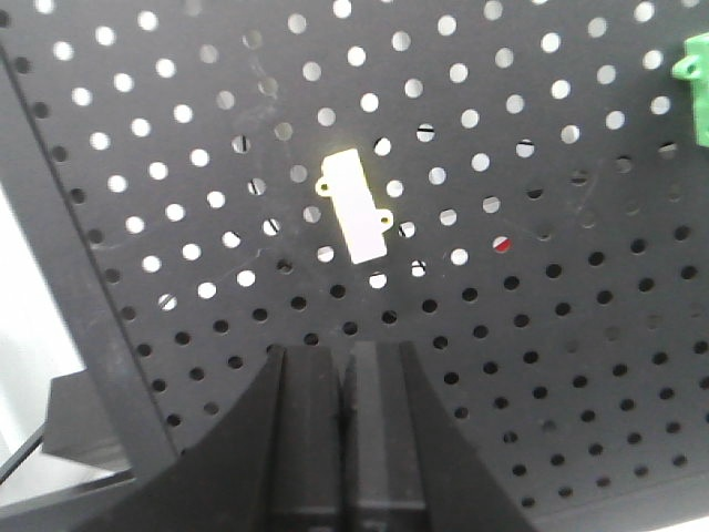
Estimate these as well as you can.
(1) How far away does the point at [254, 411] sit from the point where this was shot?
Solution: I'd estimate 8.7 centimeters.
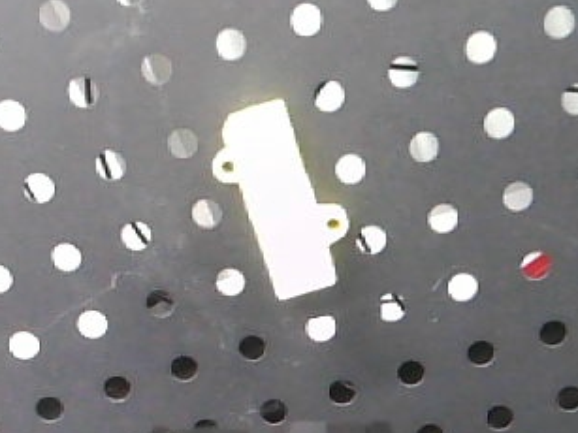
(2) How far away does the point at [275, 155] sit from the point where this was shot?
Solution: I'd estimate 18.0 centimeters.
